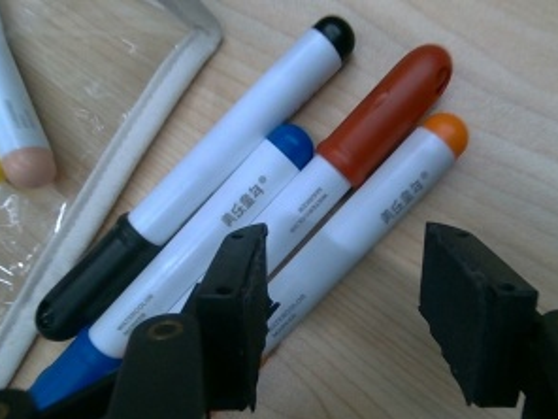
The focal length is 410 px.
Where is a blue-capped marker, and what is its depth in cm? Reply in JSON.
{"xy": [89, 359], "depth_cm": 12.4}
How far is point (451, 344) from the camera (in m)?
0.083
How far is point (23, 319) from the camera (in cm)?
13.6
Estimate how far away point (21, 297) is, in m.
0.137
